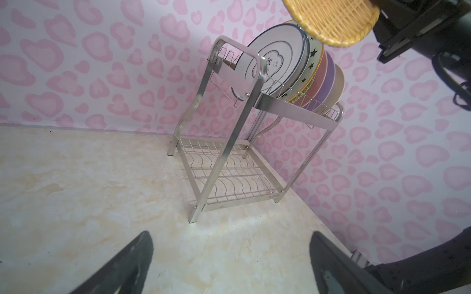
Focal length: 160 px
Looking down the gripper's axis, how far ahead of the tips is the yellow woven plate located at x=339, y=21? 17.1cm
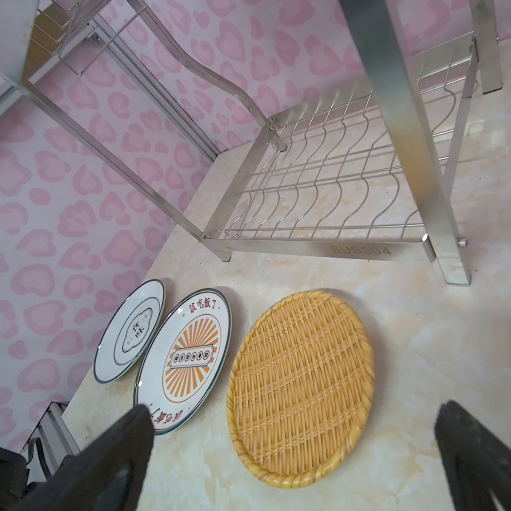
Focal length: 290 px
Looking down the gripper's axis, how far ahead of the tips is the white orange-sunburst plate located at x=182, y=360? 26.6cm
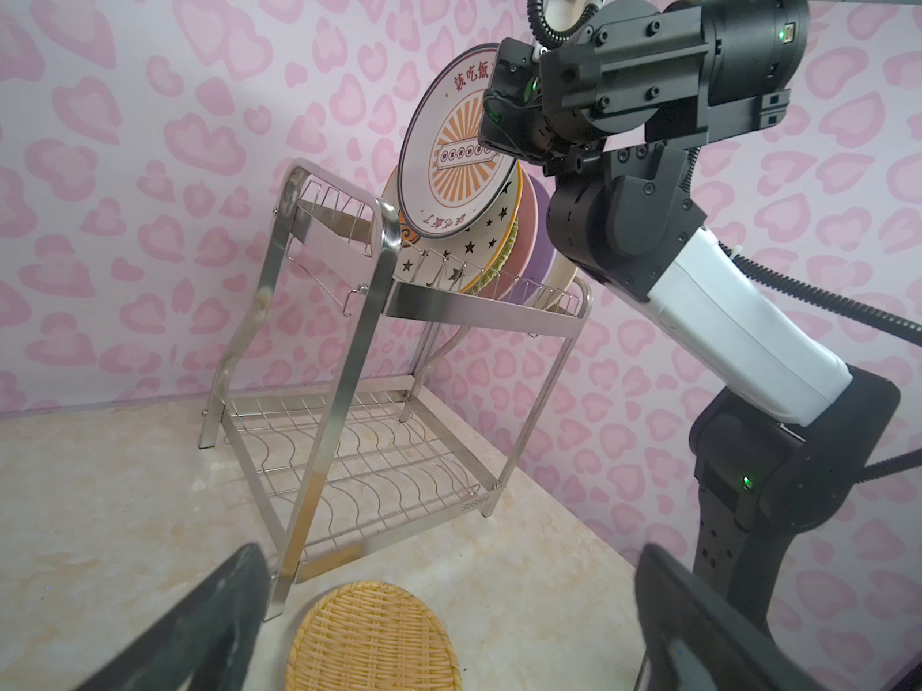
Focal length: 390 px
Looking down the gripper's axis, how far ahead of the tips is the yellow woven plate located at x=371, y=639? 17.5cm
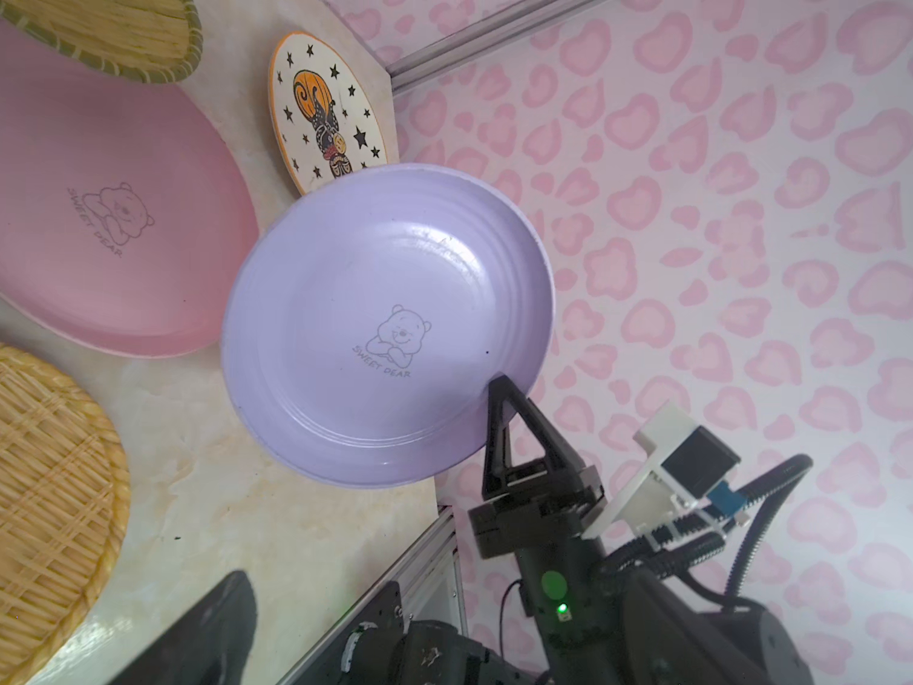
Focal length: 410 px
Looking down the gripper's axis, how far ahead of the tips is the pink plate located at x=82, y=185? 22.5cm
